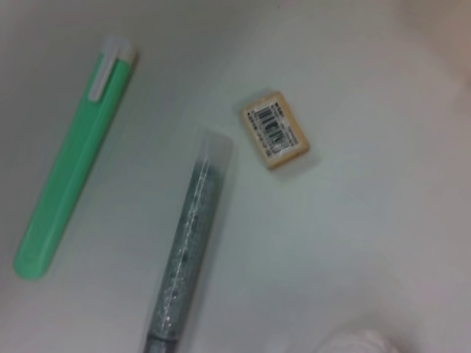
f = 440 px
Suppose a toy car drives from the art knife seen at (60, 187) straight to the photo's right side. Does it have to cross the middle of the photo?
Yes.
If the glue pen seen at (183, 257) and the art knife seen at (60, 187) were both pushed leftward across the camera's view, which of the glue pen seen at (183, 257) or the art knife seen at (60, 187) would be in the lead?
The art knife.
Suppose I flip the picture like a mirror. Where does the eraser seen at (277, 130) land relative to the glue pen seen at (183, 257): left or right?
Left.
